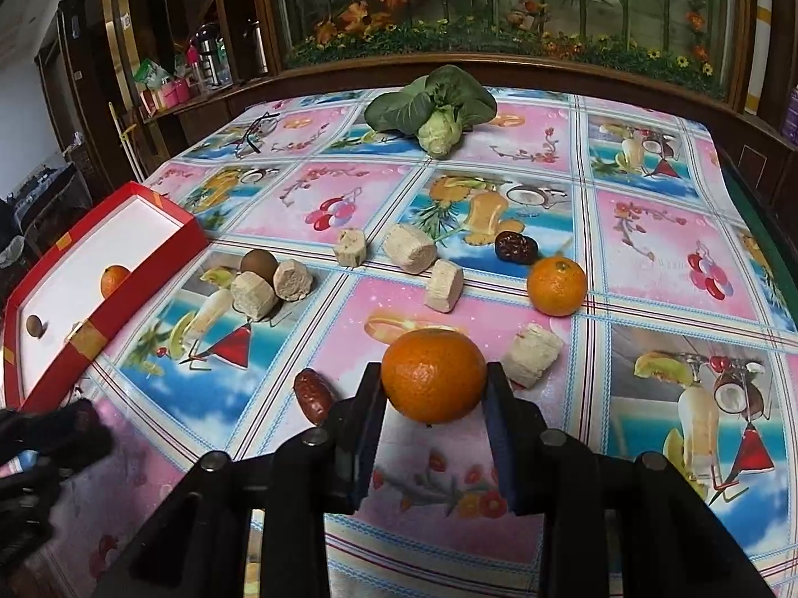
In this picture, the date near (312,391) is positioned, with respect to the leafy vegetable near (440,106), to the left.
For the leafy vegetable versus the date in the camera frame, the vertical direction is up.
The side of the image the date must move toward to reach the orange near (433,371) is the right.
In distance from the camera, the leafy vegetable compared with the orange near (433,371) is farther.
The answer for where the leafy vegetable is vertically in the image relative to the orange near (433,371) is up.
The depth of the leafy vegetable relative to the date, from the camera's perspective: farther.
